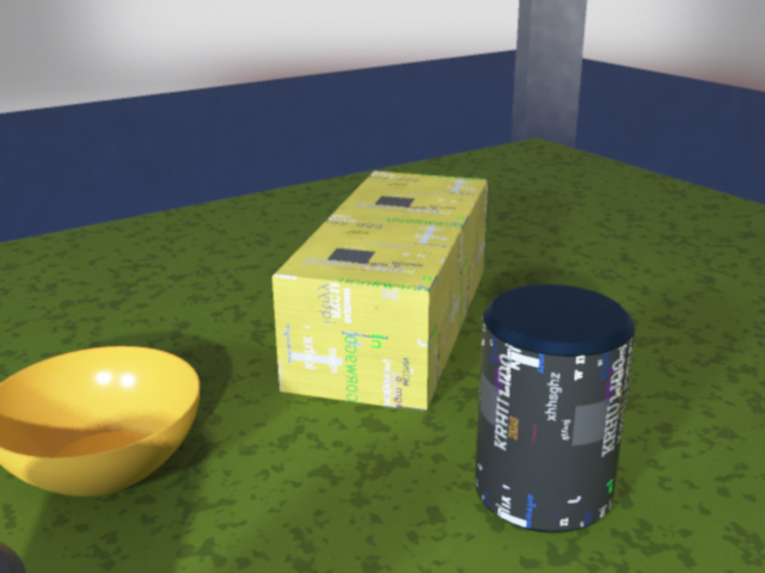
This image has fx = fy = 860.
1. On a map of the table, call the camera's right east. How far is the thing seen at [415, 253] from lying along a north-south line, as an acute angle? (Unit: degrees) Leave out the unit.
15
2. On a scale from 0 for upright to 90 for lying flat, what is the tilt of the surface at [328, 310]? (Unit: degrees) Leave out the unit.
0
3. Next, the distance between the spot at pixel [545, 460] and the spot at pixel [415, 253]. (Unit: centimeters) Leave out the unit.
19.0
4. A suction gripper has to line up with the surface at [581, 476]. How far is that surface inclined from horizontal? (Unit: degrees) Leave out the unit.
90
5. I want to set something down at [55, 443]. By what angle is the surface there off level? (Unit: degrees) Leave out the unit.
40
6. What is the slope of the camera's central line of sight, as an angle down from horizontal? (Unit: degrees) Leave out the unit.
24
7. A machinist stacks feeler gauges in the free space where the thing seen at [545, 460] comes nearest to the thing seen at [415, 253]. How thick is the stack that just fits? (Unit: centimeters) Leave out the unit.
6.4
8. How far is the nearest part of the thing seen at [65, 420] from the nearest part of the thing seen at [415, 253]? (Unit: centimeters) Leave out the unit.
6.4
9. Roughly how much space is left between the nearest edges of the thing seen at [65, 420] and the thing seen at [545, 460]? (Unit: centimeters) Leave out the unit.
15.4
